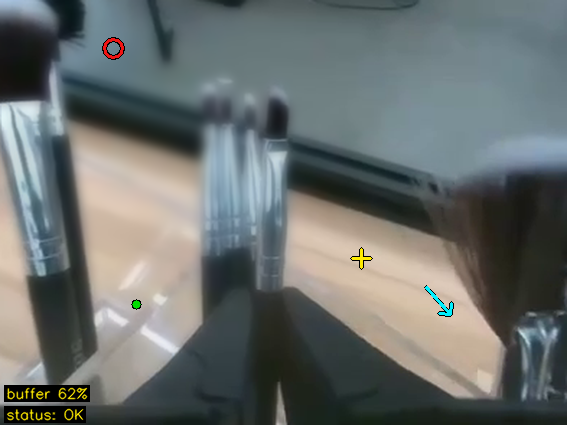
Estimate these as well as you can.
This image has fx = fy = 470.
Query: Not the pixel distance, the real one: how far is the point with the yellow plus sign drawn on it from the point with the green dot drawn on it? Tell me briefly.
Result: About 10.4 cm, straight-line.
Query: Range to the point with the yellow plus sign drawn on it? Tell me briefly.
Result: It's 22.4 cm away.
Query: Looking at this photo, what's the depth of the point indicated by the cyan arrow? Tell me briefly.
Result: About 21.1 cm.
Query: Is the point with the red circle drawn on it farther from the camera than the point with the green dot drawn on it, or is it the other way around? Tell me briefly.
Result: My answer is the point with the red circle drawn on it.
